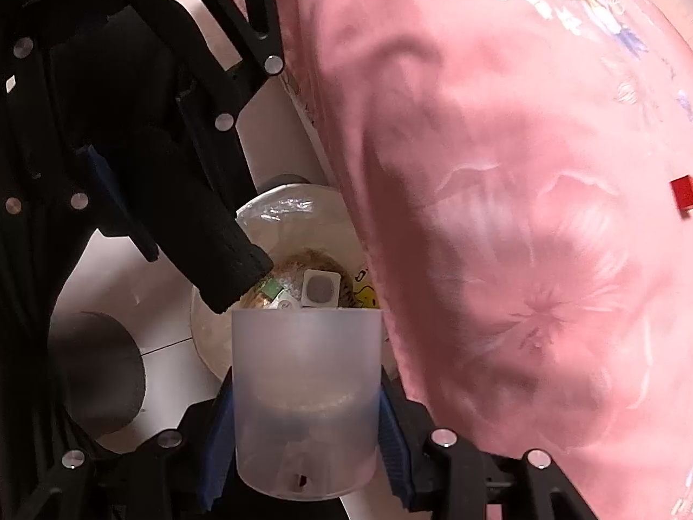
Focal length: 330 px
A grasp on the frosted plastic cup at (x=307, y=369) requires a jaw opening of about 4.1 cm.
